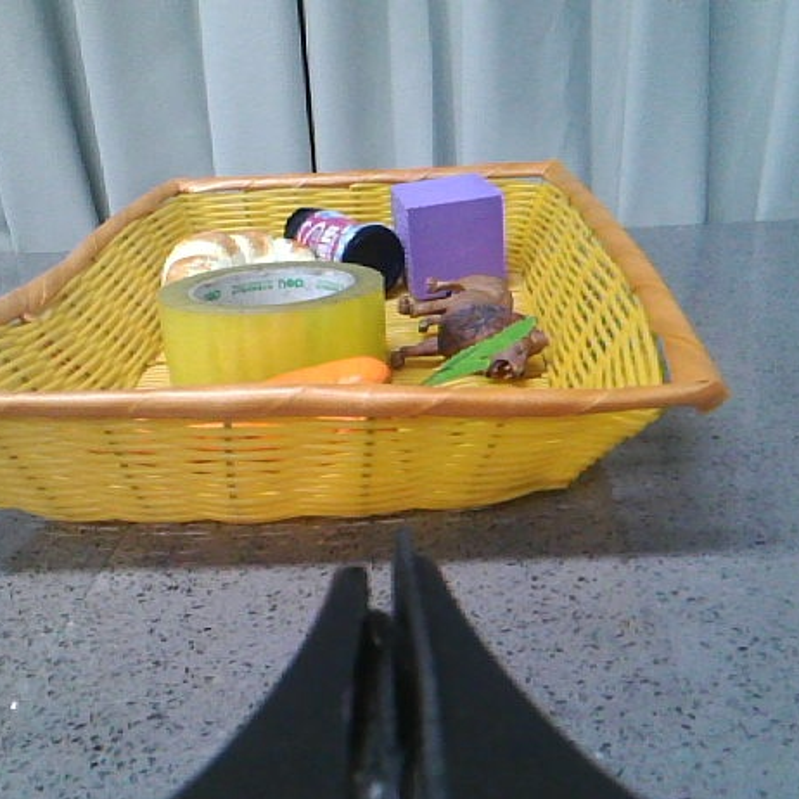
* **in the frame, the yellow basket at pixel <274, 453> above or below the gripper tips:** Above.
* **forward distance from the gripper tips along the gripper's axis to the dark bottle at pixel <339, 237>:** 43.0 cm.
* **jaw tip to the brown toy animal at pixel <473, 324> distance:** 31.0 cm.
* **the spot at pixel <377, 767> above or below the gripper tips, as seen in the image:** Below.
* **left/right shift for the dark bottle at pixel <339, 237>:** 2.6 cm to the left.
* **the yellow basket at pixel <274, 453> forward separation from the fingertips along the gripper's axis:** 16.2 cm.
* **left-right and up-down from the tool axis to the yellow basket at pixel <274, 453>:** 3.7 cm to the left / 4.8 cm down.
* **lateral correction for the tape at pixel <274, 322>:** Left.
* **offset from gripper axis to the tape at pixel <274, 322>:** 4.7 cm to the left / 2.9 cm down.
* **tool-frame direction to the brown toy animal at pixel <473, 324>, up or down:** Down.
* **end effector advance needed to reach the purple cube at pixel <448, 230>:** 42.0 cm.
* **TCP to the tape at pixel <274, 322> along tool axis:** 25.8 cm.
